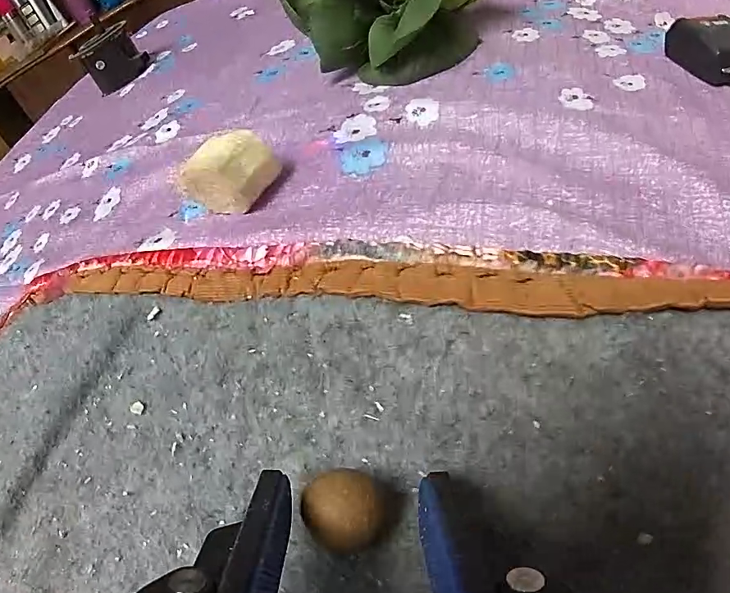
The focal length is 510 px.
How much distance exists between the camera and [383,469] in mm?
131

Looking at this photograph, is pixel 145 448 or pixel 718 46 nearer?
pixel 145 448

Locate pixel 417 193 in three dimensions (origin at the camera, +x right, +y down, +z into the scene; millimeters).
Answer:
(21, -41, 199)

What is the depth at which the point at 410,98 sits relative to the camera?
0.256 metres

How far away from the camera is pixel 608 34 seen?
26.2 cm

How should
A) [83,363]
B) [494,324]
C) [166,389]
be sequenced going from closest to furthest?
[494,324]
[166,389]
[83,363]

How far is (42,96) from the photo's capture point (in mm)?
1356

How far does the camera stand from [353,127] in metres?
0.249

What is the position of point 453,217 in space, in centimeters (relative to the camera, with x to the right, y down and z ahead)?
(3.2, -2.9, 18.1)

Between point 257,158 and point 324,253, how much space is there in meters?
0.071

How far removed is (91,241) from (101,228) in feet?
0.036

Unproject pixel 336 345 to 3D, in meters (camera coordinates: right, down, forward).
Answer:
(-0.009, 0.015, 0.158)

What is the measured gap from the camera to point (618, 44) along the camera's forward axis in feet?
0.823

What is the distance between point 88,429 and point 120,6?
1.491 m

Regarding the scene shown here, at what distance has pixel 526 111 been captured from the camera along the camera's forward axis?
8.68 inches

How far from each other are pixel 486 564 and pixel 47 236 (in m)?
0.334

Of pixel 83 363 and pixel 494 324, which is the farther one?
pixel 83 363

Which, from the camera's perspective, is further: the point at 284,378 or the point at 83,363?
the point at 83,363

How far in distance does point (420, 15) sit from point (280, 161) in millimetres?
110

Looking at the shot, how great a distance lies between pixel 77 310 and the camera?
0.210m

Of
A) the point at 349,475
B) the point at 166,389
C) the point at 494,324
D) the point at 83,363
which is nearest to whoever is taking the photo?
the point at 349,475

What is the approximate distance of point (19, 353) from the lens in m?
0.210

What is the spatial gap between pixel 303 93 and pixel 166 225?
12.1 cm
